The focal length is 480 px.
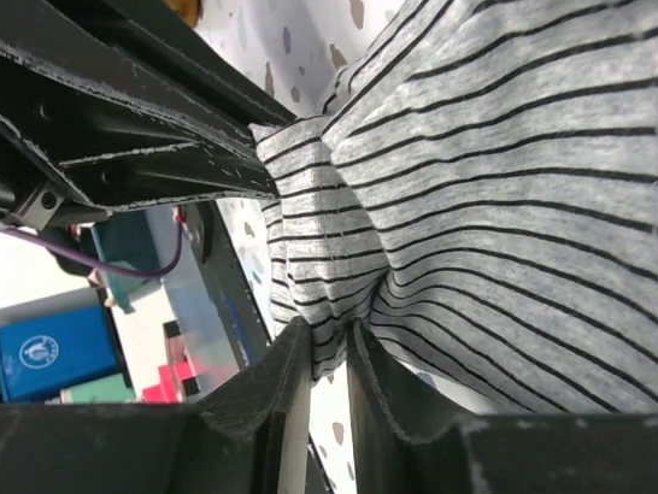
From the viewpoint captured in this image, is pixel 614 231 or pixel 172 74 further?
pixel 172 74

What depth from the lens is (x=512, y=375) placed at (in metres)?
0.106

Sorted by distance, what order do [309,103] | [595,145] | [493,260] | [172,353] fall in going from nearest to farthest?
[595,145] → [493,260] → [309,103] → [172,353]

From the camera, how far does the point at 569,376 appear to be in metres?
0.091

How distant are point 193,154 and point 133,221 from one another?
0.755m

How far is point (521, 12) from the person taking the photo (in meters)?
0.079

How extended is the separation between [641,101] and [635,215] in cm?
1.7

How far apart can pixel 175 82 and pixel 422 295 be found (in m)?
0.090

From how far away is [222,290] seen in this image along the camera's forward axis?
16.05 inches

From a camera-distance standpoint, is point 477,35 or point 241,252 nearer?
point 477,35

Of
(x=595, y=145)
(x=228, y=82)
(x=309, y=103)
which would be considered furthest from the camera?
(x=309, y=103)

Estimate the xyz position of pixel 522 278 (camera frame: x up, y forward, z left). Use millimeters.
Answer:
(-7, 97, -40)

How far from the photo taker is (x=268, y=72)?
0.217 m

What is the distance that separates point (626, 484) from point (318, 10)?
0.166 metres

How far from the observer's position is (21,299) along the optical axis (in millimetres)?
2040

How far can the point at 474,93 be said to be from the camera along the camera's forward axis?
0.089 m

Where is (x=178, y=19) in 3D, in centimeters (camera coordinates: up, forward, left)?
(6.5, 13.8, 4.3)

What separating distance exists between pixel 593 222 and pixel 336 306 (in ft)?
0.234

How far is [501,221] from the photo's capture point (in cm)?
9.7

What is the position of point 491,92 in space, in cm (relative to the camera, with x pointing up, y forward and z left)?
(2.8, 8.7, -3.0)

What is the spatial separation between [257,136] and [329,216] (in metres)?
0.032

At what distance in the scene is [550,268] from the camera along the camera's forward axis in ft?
0.298

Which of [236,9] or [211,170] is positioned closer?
[211,170]
